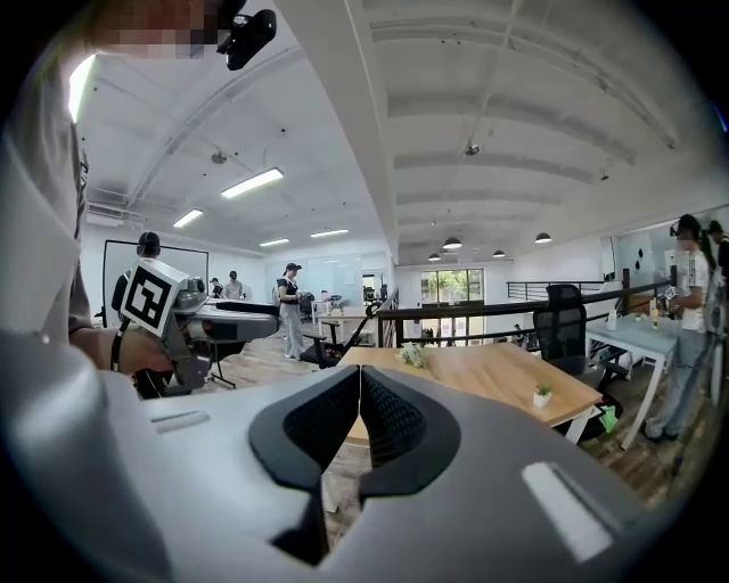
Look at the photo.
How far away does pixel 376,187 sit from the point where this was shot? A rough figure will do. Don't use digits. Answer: five feet
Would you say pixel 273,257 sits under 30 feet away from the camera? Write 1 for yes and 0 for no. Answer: 1
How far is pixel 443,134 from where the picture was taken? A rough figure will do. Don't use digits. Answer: seven feet
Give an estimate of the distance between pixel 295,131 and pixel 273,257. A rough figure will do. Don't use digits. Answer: seventeen feet
